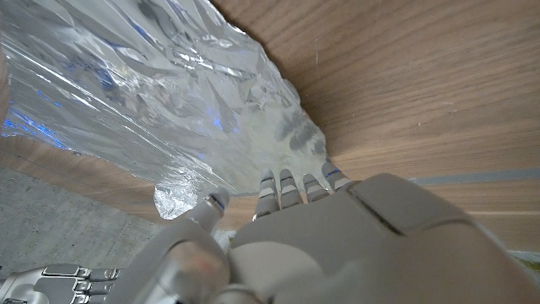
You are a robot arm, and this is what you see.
Q: Distance of the surface at (x=351, y=116) relative to the surface at (x=477, y=140)? Use a full sentence.
A: The real-world distance between the surface at (x=477, y=140) and the surface at (x=351, y=116) is approximately 107 mm.
Q: What distance separates the surface at (x=354, y=122) from the camera? Use a full sentence.
A: The photo places the surface at (x=354, y=122) at a depth of 170 mm.
Q: Is the surface at (x=351, y=116) less than 90 mm away from where the picture was taken?
A: No
Q: Which one's nearer, the surface at (x=283, y=62) or the surface at (x=381, y=41)? Use a full sentence.
A: Looking at the surface at (x=283, y=62) and the surface at (x=381, y=41), the camera sits closer to the surface at (x=381, y=41).
Q: Give an estimate of the distance between the surface at (x=354, y=122) and the surface at (x=313, y=60). Use a full sentence.
A: The direct distance between the surface at (x=354, y=122) and the surface at (x=313, y=60) works out to 68 mm.
Q: distance between the surface at (x=381, y=41) and the surface at (x=283, y=62)? Use a full sentence.
A: Taking depth into account, the surface at (x=381, y=41) and the surface at (x=283, y=62) are 62 mm apart.
Q: i need the depth for the surface at (x=52, y=270)
Use a full sentence.
A: The surface at (x=52, y=270) appears at a camera distance of 338 mm.
Q: What is the distance between the camera and the surface at (x=477, y=140)? Use a full sentence.
A: The photo places the surface at (x=477, y=140) at a depth of 159 mm.
